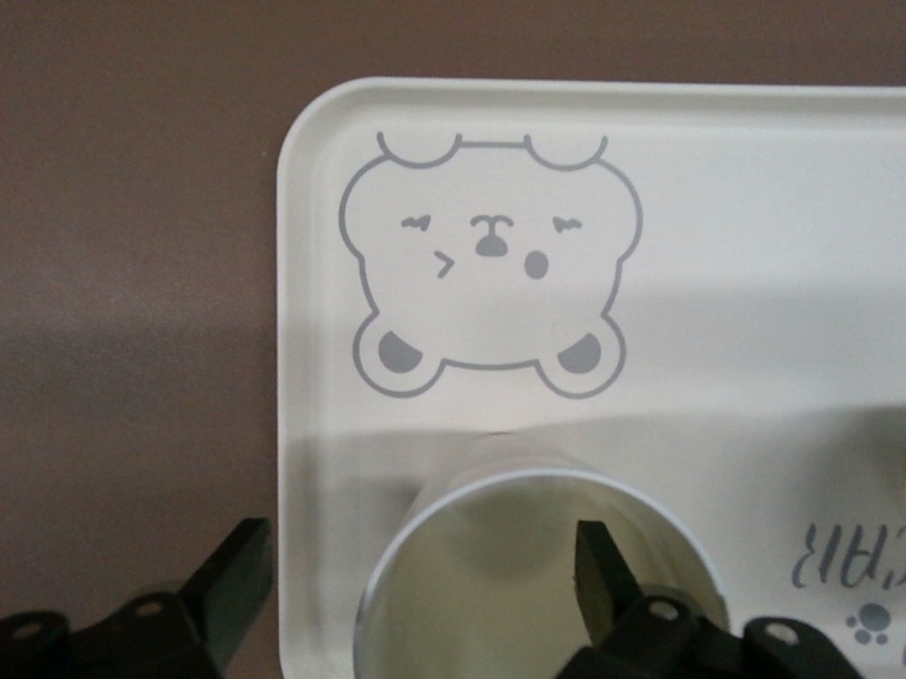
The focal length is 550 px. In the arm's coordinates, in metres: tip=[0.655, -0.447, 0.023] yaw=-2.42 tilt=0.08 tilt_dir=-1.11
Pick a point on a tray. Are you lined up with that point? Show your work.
Tray: pixel (646, 279)
Going straight down, the gripper lands at: (426, 526)
Offset right in the image ≈ 0.078 m
Offset up in the image ≈ 0.084 m
Image right, in the arm's axes = (cos(yaw), sin(yaw)) = (cos(-2.42), sin(-2.42)) = (-0.751, -0.661)
Image up, in the arm's axes = (-sin(yaw), cos(yaw)) = (0.661, -0.751)
Move = offset right × image right + offset up × image up = 0.078 × (-0.751, -0.661) + 0.084 × (0.661, -0.751) = (-0.003, -0.115) m
Target = tip + move = (0.655, -0.447) + (-0.003, -0.115) = (0.652, -0.562) m
Length of the move = √((-0.003)² + (-0.115)²) = 0.115 m
Lined up (within 0.02 m)? 0.115 ≥ 0.02, so no
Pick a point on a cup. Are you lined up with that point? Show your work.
Cup: pixel (470, 593)
Going straight down, the gripper lands at: (426, 526)
Offset right in the image ≈ 0.015 m
Offset up in the image ≈ -0.021 m
Image right, in the arm's axes = (cos(yaw), sin(yaw)) = (cos(-2.42), sin(-2.42)) = (-0.751, -0.661)
Image up, in the arm's axes = (-sin(yaw), cos(yaw)) = (0.661, -0.751)
Move = offset right × image right + offset up × image up = 0.015 × (-0.751, -0.661) + (-0.021) × (0.661, -0.751) = (-0.025, 0.006) m
Target = tip + move = (0.655, -0.447) + (-0.025, 0.006) = (0.630, -0.441) m
Length of the move = √((-0.025)² + 0.006²) = 0.026 m
Lined up (within 0.02 m)? 0.026 ≥ 0.02, so no
